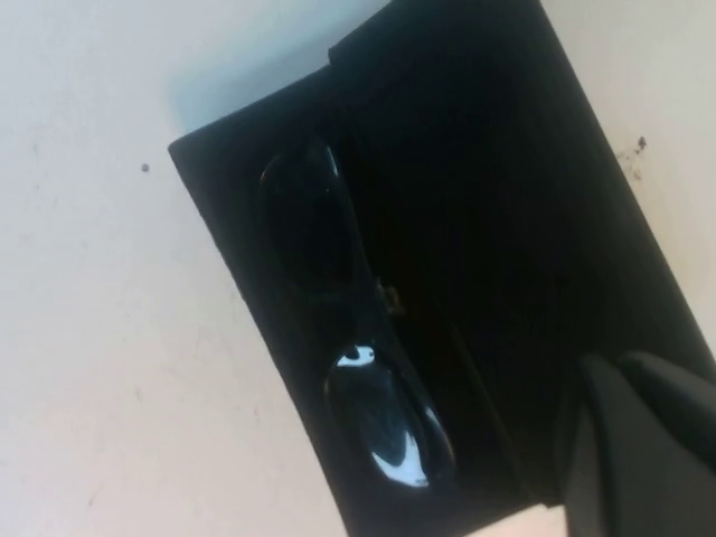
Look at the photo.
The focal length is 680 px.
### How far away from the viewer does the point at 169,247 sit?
0.269 m

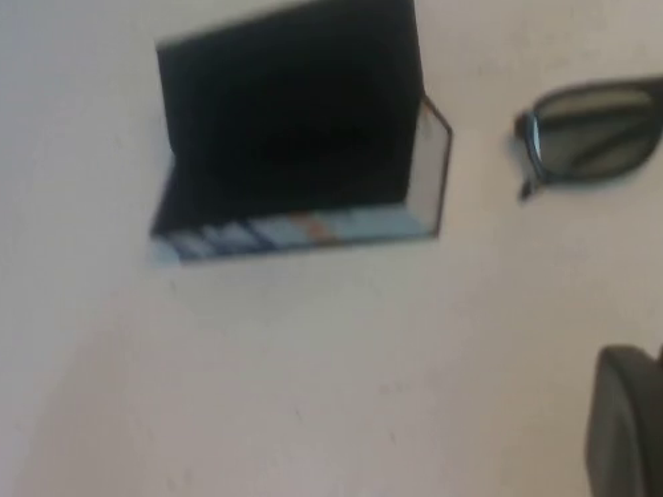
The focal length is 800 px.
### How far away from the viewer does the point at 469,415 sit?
0.344 m

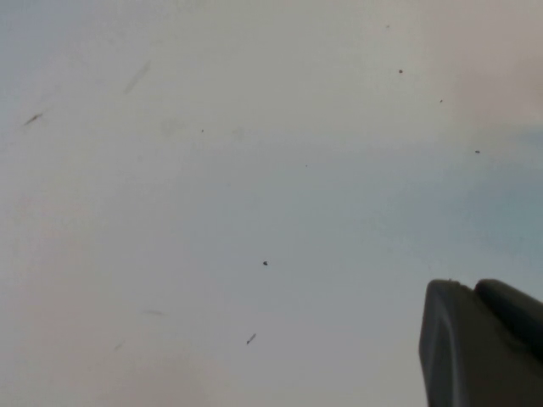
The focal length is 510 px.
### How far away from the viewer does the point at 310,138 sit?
0.347 m

